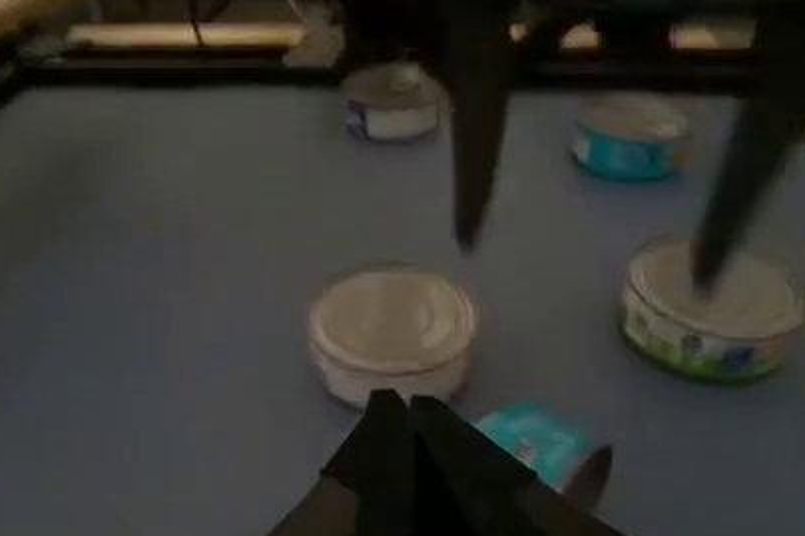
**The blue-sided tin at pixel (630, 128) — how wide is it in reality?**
About 7.6 centimetres

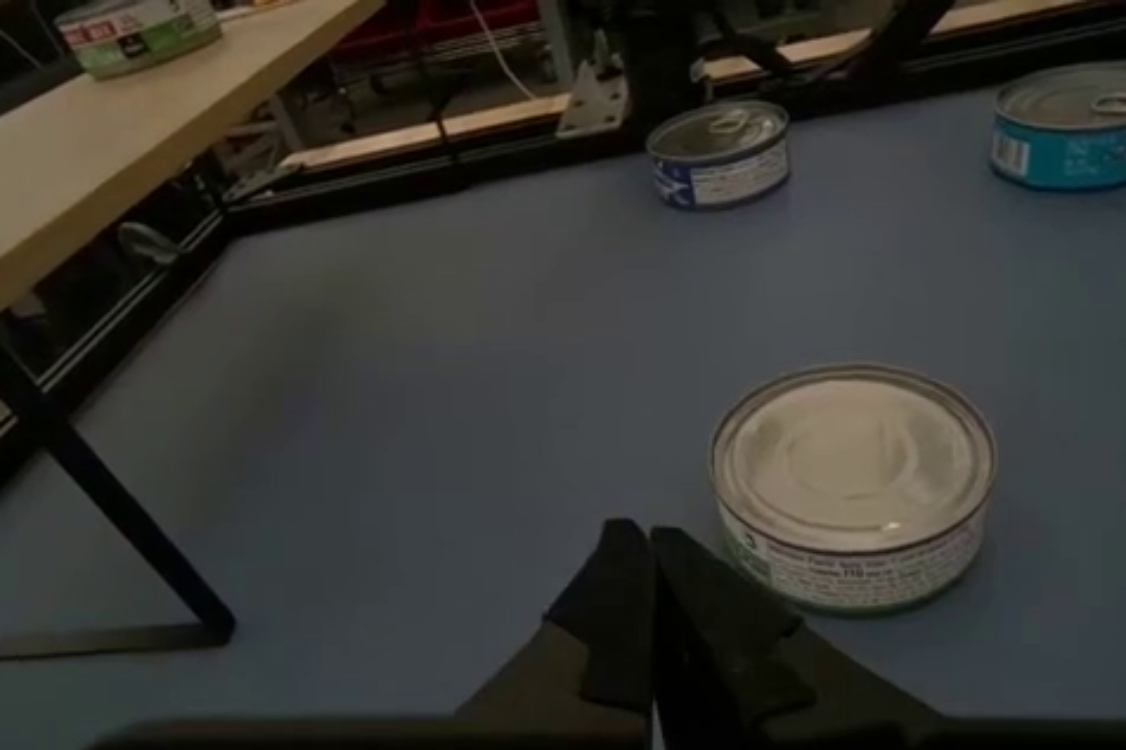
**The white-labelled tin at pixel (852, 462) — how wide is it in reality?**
About 7.8 centimetres

